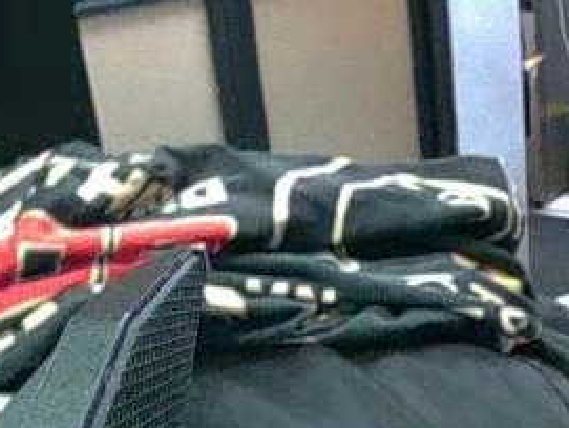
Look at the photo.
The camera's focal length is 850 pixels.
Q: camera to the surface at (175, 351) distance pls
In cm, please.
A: Maybe 10 cm.
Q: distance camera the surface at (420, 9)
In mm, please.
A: I'd estimate 1106 mm.
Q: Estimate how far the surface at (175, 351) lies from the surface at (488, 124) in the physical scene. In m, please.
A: ~1.16 m
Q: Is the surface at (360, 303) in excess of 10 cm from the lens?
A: Yes
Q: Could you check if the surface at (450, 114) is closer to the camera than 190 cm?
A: Yes
